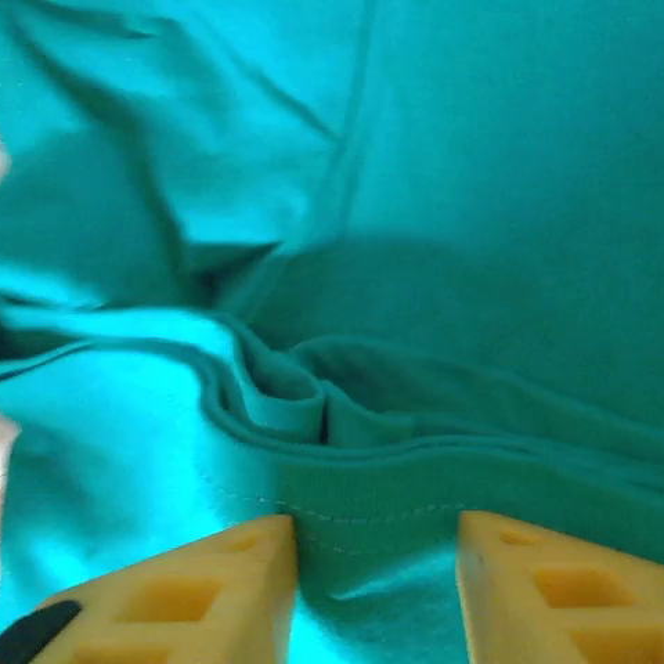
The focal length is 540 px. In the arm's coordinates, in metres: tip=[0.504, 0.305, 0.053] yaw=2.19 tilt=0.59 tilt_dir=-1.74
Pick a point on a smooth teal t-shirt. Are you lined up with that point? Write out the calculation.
Smooth teal t-shirt: at (371, 270)
Where the gripper would land: (390, 525)
Offset right in the picture ~ -0.011 m
Offset up in the picture ~ 0.048 m
Picture right, in the arm's axes = (cos(yaw), sin(yaw)) = (cos(2.19), sin(2.19)) = (-0.580, 0.814)
Picture up, in the arm's axes = (-sin(yaw), cos(yaw)) = (-0.814, -0.580)
Move = offset right * picture right + offset up * picture up = -0.011 * (-0.580, 0.814) + 0.048 * (-0.814, -0.580) = (-0.033, -0.037) m
New position = tip + move = (0.504, 0.305) + (-0.033, -0.037) = (0.471, 0.268) m
Length of the move = sqrt((-0.033)**2 + (-0.037)**2) = 0.050 m
Lined up (within 0.02 m)? 0.050 >= 0.02, so no
